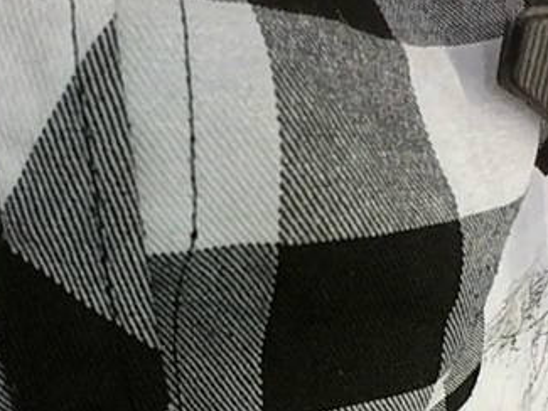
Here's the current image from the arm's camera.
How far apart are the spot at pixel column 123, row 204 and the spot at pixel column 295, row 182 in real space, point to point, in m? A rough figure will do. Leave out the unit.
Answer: 0.03
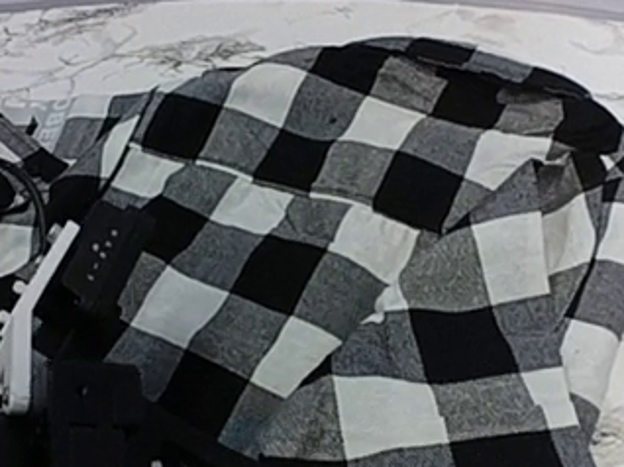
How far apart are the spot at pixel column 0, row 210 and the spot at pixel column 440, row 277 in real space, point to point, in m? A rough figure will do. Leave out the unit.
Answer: 0.27
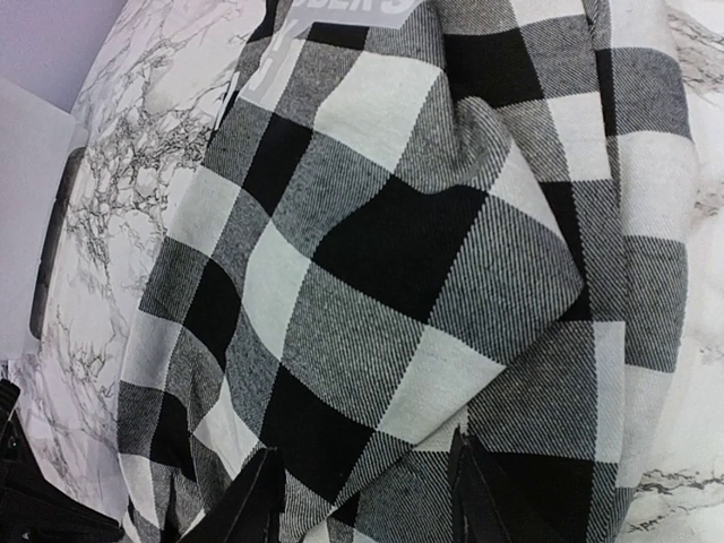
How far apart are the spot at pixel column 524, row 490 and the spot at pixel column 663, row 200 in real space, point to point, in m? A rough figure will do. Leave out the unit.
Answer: 0.09
